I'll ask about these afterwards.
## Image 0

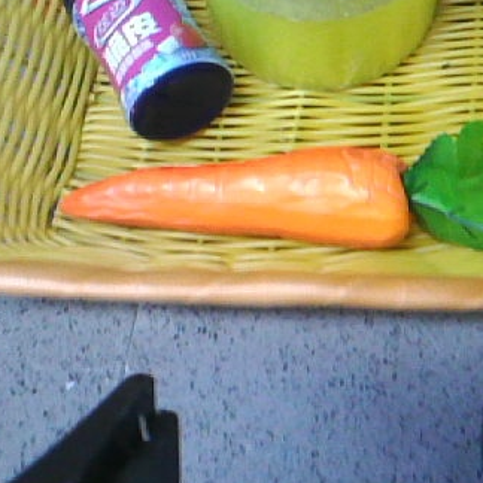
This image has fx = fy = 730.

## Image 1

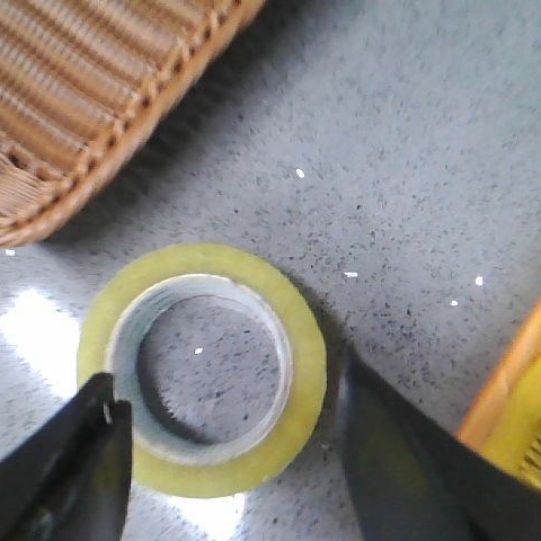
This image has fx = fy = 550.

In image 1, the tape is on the left.
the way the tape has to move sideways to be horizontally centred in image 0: left.
